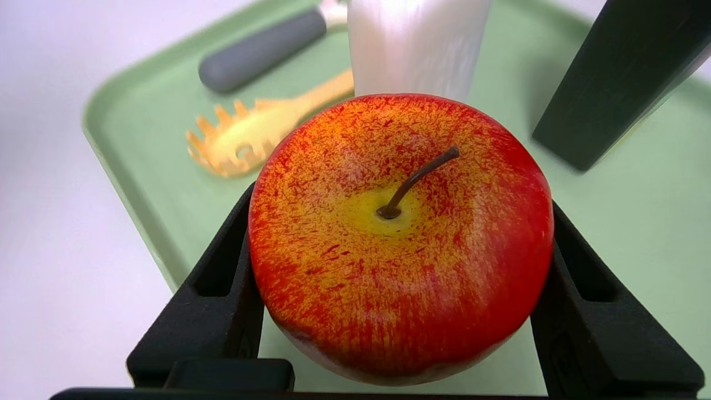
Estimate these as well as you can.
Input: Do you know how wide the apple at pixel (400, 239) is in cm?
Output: 7 cm
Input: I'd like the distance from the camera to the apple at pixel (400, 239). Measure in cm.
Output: 8 cm
